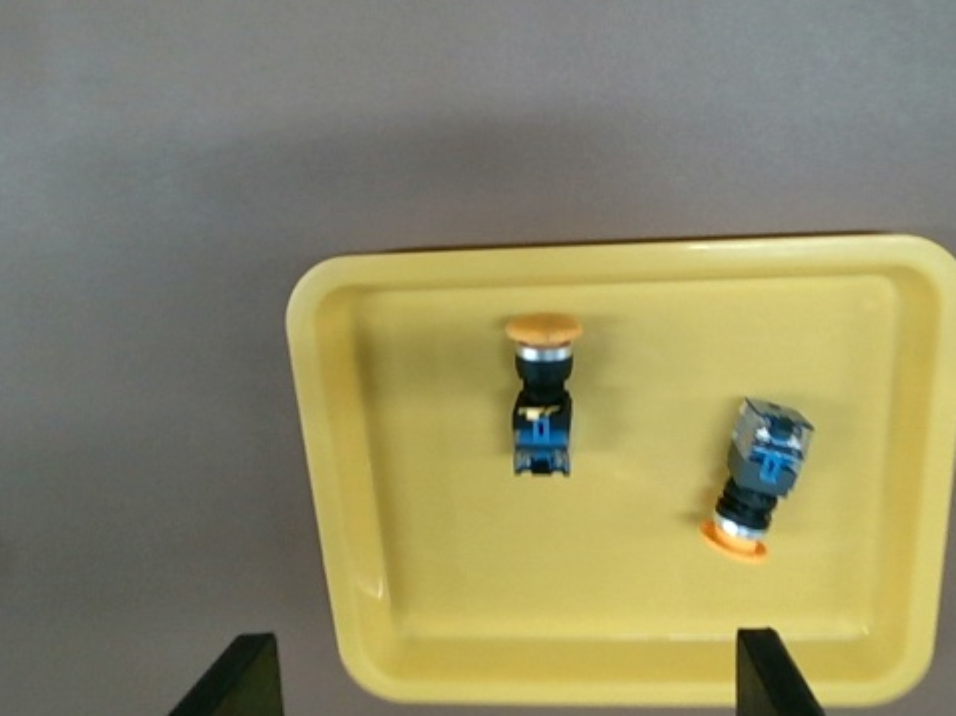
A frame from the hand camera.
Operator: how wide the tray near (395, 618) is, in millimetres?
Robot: ~333 millimetres.
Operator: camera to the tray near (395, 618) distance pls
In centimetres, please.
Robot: ~47.2 centimetres.
